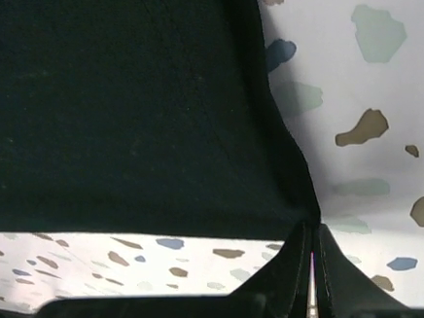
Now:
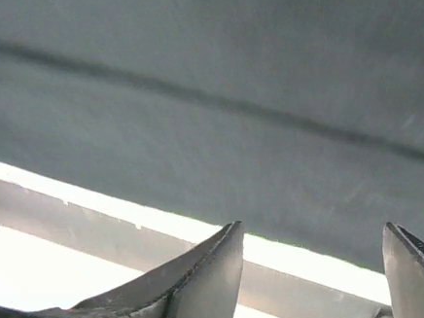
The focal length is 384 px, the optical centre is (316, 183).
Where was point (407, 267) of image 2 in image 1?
on the gripper
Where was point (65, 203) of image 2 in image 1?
out of view
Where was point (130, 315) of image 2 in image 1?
on the gripper
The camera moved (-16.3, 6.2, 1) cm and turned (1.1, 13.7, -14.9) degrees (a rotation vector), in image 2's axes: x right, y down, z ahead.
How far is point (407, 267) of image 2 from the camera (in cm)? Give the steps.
Match in image 1: it moves with the camera, so can't triangulate
Depth by eye ≈ 11.1 cm
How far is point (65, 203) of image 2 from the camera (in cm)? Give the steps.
Match in image 1: out of view, so can't triangulate
Depth by eye ≈ 33.5 cm
